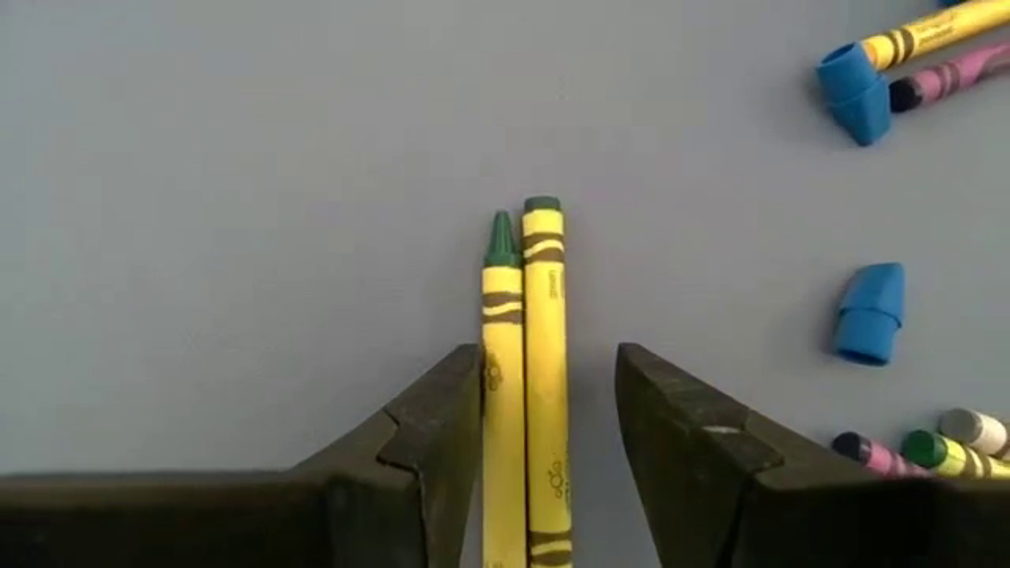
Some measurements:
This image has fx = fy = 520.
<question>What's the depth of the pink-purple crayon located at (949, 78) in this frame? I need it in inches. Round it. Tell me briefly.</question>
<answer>The depth is 5 inches.</answer>
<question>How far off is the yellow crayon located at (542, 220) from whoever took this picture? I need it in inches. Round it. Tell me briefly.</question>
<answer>4 inches.</answer>
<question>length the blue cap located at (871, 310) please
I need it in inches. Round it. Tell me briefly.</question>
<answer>Approximately 1 inch.</answer>
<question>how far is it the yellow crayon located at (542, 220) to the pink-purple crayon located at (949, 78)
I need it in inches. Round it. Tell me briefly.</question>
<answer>My estimate is 4 inches.</answer>
